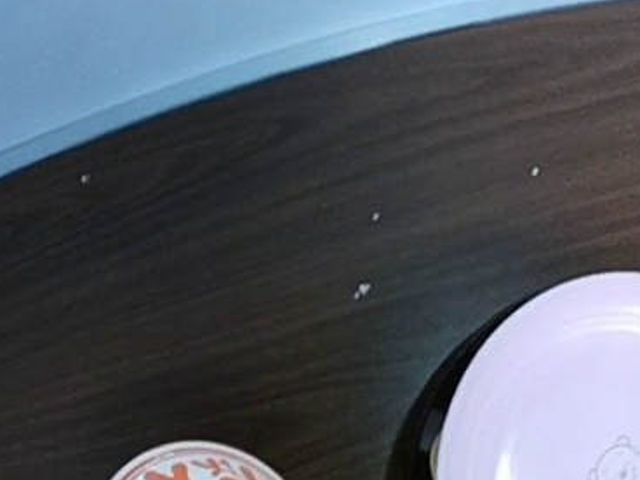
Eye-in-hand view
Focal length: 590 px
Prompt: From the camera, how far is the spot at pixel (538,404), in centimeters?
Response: 25.1 centimeters

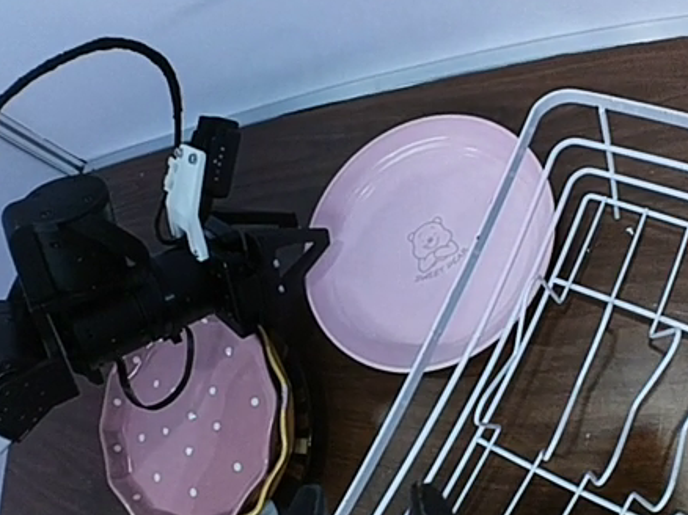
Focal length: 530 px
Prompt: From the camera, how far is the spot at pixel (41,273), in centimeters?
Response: 27.2 centimeters

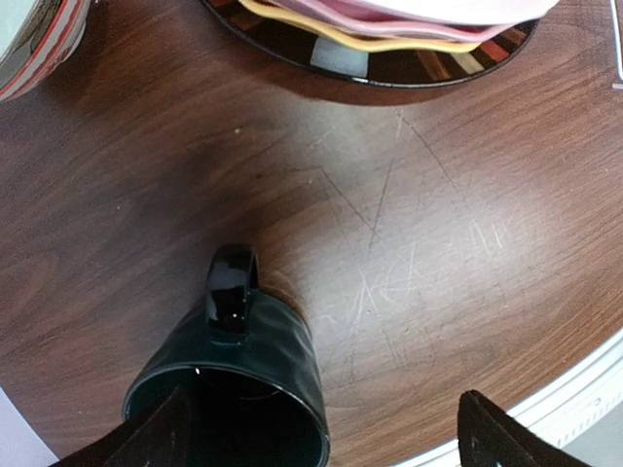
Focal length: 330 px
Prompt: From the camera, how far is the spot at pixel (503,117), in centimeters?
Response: 17.3 centimeters

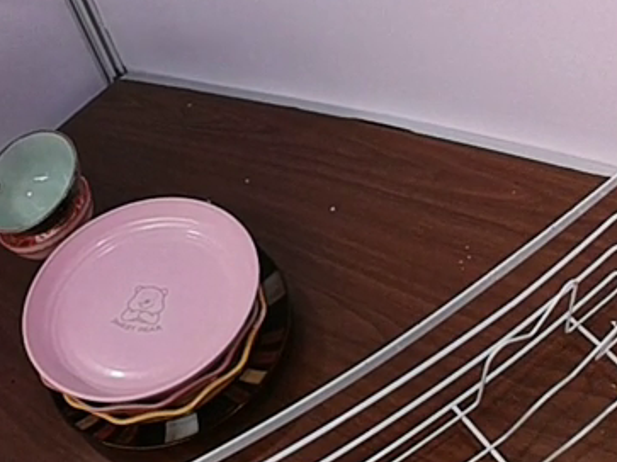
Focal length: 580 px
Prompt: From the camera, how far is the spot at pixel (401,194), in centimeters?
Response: 54.9 centimeters

